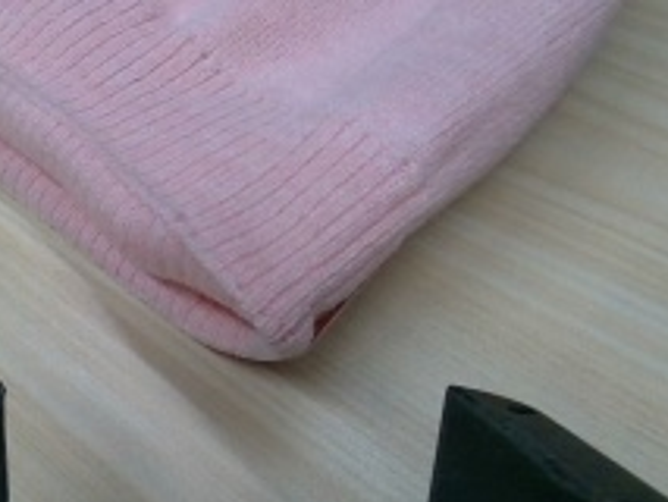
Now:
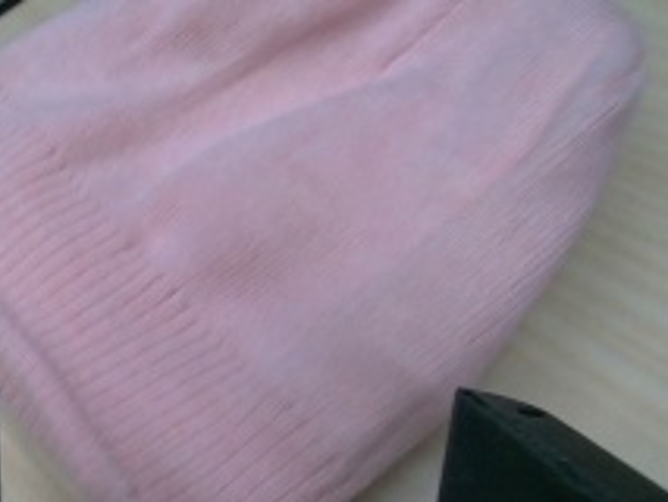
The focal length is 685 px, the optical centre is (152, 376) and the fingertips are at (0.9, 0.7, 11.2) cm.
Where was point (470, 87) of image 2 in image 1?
out of view
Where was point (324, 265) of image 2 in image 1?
[368, 19]
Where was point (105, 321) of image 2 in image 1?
[132, 86]
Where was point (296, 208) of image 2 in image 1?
out of view
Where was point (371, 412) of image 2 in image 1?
[443, 115]
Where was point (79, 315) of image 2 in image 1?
[104, 82]
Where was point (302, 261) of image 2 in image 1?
[344, 17]
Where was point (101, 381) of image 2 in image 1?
[135, 136]
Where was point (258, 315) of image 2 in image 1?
[300, 73]
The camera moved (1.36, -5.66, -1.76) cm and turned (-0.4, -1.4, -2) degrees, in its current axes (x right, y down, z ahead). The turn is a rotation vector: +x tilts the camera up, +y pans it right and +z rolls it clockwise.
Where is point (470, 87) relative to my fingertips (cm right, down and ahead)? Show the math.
Match in image 1: out of view, so can't triangulate
Depth by eye ≈ 19.5 cm
Right of the camera ≈ 9.2 cm
Down from the camera ≈ -8.3 cm
From the fingertips = (right, down, depth) − fingertips = (9.2, -8.3, 19.5) − (0.9, 0.7, 11.2) = (8.3, -9.0, 8.3) cm
Would the fingertips close on that exact spot? no
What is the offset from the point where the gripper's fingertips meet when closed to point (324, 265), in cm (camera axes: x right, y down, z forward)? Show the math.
Match in image 1: (368, 19)
Lens distortion: small
Without the rotation = (368, 19) rotated by (0.4, 1.4, 2) degrees = (400, 18)
Shift in y = 18 − 265 = -247 px
Pixels from centre = 18 − 376 = -358 px
Depth = (focal length × move down − pixels from centre × move ahead) ÷ shift = (685 × (-5.66) − (-358) × (-1.76)) ÷ (-247) = (-3877.1 − 630.08) ÷ (-247) = -4507.18 ÷ (-247) = 18.2 cm
Right of the camera = (x − centre x) × depth ÷ focal length = (324 − 152) × 18.2 ÷ 685 = 4.6 cm
Down from the camera = (y − centre y) × depth ÷ focal length = (265 − 376) × 18.2 ÷ 685 = -2.9 cm
From the fingertips = (right, down, depth) − fingertips = (4.6, -2.9, 18.2) − (0.9, 0.7, 11.2) = (3.7, -3.6, 7.0) cm
Would the fingertips close on that exact spot? no
